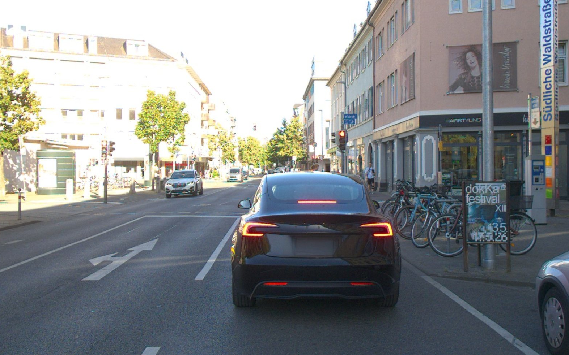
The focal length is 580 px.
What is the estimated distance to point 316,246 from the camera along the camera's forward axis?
5.69m

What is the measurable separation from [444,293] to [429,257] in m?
2.69

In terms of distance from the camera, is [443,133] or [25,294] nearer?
[25,294]

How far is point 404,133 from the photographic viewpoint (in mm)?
30801

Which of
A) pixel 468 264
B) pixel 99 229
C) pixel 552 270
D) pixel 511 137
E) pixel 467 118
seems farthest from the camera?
pixel 511 137

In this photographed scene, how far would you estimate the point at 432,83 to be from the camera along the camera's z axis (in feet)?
88.8

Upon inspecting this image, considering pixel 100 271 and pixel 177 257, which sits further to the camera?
pixel 177 257

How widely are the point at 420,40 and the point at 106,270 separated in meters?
21.8

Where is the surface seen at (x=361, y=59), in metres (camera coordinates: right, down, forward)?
(5.96, -8.78, 45.21)

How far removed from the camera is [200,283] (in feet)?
25.7

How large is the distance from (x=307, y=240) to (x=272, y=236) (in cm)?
35

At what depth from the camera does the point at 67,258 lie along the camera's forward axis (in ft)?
34.0

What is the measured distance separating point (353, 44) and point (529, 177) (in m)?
33.7

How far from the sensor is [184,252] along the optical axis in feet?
35.0

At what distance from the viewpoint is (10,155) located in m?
40.4

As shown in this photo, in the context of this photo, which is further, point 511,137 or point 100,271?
point 511,137

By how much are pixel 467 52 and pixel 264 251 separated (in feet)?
76.7

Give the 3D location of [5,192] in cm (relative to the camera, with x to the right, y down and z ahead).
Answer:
(-1590, 79, 3368)

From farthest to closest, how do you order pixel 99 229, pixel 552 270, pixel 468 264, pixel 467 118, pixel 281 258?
1. pixel 467 118
2. pixel 99 229
3. pixel 468 264
4. pixel 281 258
5. pixel 552 270

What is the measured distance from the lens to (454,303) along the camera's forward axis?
21.6ft

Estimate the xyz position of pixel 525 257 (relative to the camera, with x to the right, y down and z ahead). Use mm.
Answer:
(3945, 1252, 9527)

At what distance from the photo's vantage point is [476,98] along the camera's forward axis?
26421 millimetres

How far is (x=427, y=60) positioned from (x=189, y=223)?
618 inches
